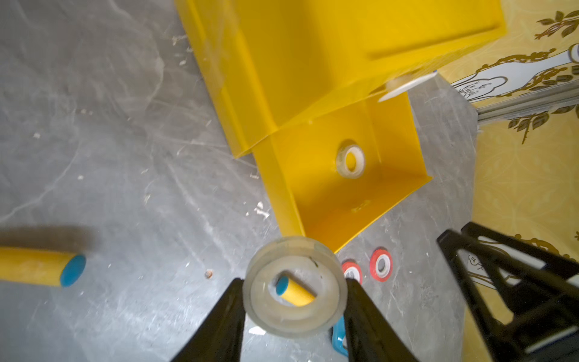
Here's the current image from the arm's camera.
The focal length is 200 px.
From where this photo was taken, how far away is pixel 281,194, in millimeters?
The camera is separated from pixel 281,194 by 179 mm.
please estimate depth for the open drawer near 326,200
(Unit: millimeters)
The depth of the open drawer near 326,200 is 252 mm.
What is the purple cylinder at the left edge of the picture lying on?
The cylinder at the left edge is yellow with a blue end rather than purple, and it is lying on a grey marbled surface.
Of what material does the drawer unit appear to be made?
Smooth, glossy plastic
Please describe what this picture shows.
A round, pale object is positioned between dark gripper fingers above a grey marbled surface, near a yellow unit with an open drawer holding a small ring-shaped item, with a yellow cylinder with a blue end and small red and white round items nearby.
